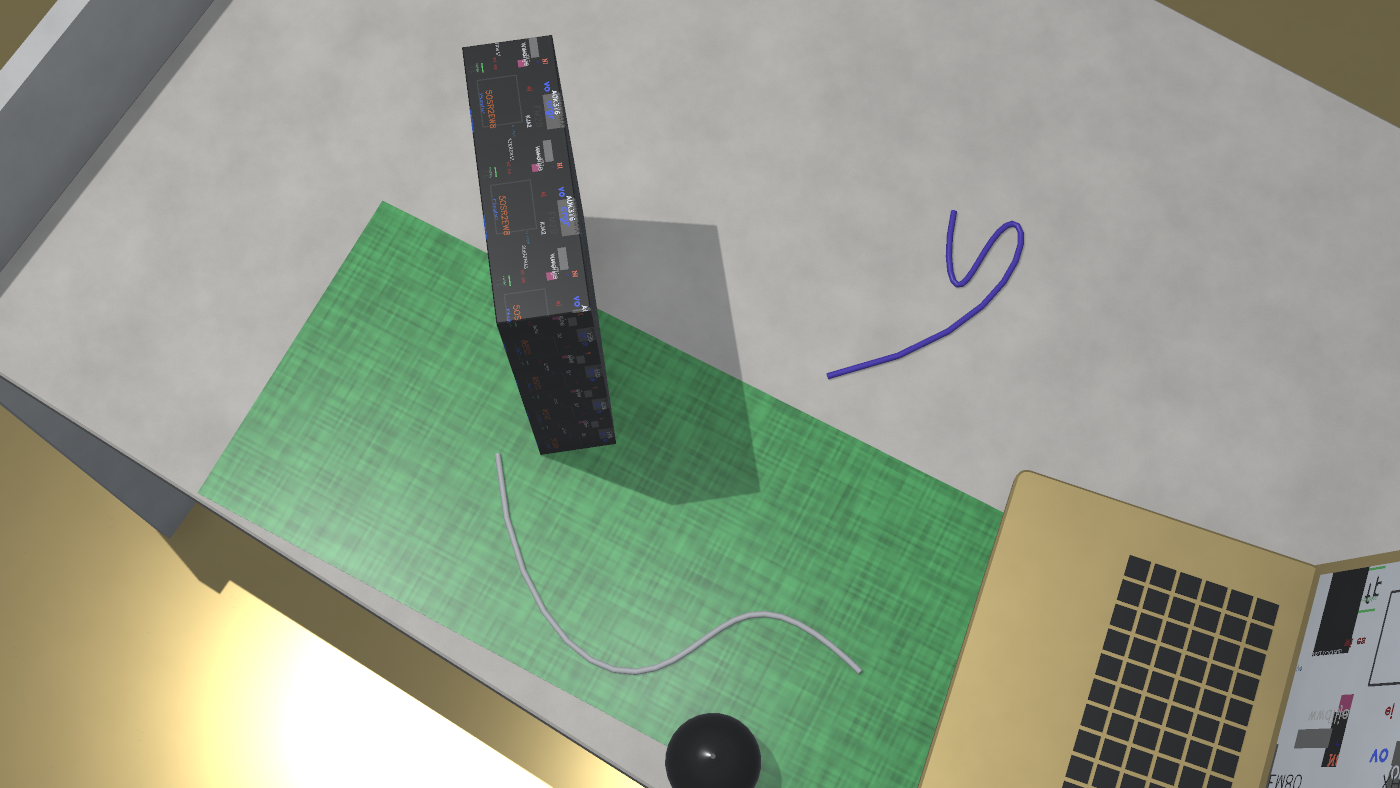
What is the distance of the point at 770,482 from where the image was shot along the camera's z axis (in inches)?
53.92

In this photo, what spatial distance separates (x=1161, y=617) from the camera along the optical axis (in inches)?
52.17

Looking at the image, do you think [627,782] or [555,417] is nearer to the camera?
[555,417]

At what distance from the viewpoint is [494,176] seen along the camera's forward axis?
113.1 centimetres

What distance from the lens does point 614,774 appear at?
6.324 feet

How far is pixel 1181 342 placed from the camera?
1.401 metres

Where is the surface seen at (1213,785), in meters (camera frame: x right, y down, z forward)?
(0.359, 0.273, 1.288)

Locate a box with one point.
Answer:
[538, 242]

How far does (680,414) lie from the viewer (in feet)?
4.547

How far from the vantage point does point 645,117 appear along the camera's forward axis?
4.797 ft

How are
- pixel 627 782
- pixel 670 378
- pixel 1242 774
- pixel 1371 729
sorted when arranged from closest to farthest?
1. pixel 1371 729
2. pixel 1242 774
3. pixel 670 378
4. pixel 627 782

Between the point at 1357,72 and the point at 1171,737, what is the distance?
1.153 meters

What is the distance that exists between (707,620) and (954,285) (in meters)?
0.321

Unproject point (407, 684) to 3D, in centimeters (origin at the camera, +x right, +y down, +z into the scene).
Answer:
(-31.0, 30.8, 195.8)

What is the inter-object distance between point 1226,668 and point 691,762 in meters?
0.390

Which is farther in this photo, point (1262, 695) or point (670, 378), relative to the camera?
point (670, 378)

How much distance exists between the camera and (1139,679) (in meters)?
1.311

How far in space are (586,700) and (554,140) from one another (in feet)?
1.374
